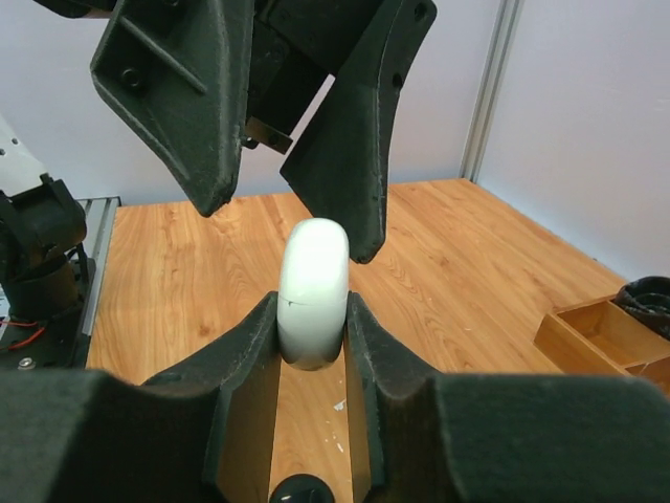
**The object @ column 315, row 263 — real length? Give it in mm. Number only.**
46

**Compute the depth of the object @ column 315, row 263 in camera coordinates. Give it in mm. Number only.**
116

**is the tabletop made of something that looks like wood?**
yes, it has a wood grain look

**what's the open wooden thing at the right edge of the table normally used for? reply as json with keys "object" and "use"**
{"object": "open wooden box", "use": "holding or storing small items"}

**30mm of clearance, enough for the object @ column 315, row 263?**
Yes.

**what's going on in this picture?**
a robot gripper holds a small white rounded object over a wooden table, with another dark gripper right above it and part of a robot arm off to the left.

